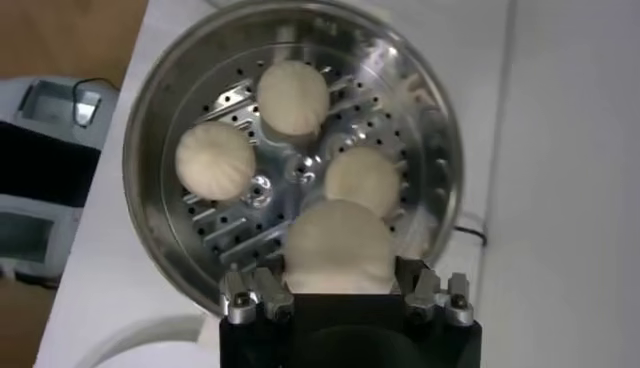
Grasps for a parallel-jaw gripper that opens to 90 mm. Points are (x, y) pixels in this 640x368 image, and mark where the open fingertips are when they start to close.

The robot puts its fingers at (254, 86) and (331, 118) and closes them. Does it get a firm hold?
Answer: Yes

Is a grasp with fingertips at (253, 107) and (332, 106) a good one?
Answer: Yes

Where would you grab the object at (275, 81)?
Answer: [[249, 99], [335, 106]]

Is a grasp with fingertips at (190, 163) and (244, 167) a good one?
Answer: No

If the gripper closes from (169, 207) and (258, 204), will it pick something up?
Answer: No

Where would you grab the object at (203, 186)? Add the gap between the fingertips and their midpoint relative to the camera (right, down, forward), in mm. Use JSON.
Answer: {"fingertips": [[176, 181], [259, 148]], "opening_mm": 85, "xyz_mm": [-102, -20, 318]}

